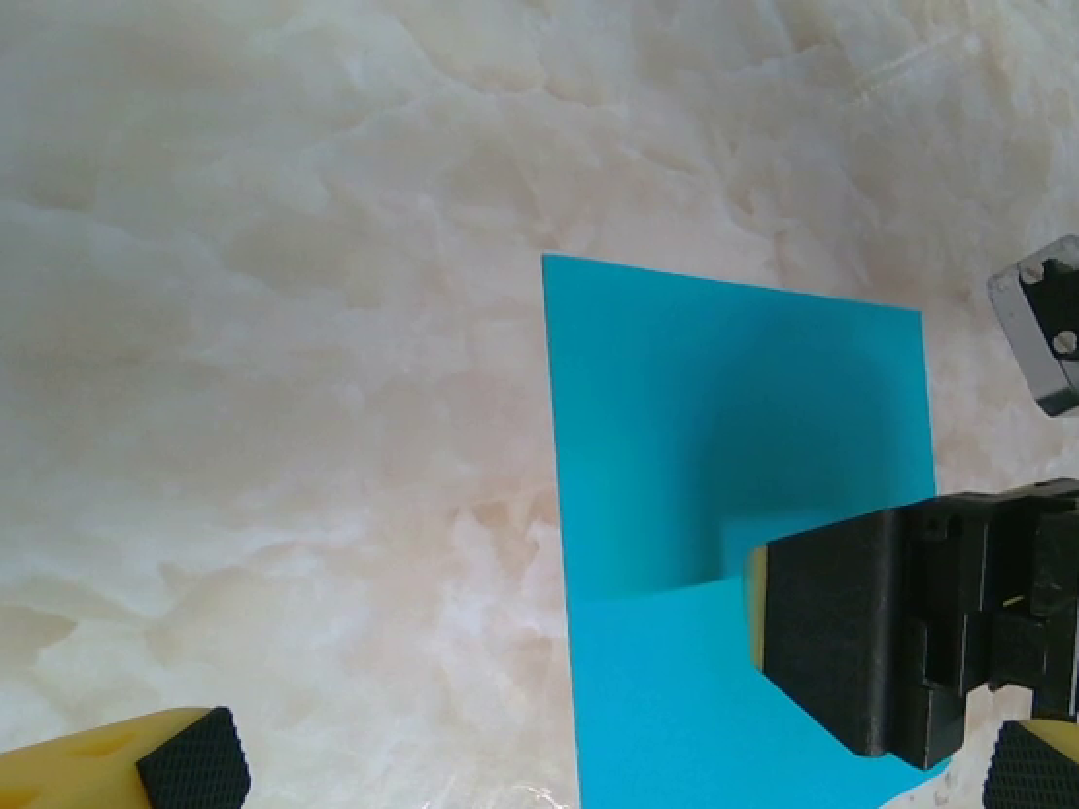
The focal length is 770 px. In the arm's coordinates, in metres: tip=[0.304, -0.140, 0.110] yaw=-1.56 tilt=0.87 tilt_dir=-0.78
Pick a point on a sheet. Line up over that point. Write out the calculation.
Sheet: pixel (720, 428)
Going straight down, the gripper lands at: (330, 663)
Gap right in the picture ≈ 0.123 m
Gap up in the picture ≈ 0.066 m
Picture right, in the arm's axes = (cos(yaw), sin(yaw)) = (cos(-1.56), sin(-1.56)) = (0.011, -1.000)
Picture up, in the arm's axes = (-sin(yaw), cos(yaw)) = (1.000, 0.011)
Move = gap right × picture right + gap up × picture up = 0.123 × (0.011, -1.000) + 0.066 × (1.000, 0.011) = (0.067, -0.122) m
New position = tip + move = (0.304, -0.140) + (0.067, -0.122) = (0.371, -0.262) m
Length of the move = √(0.067² + (-0.122)²) = 0.139 m
Lined up before moving (within 0.02 m)? 0.139 ≥ 0.02, so no
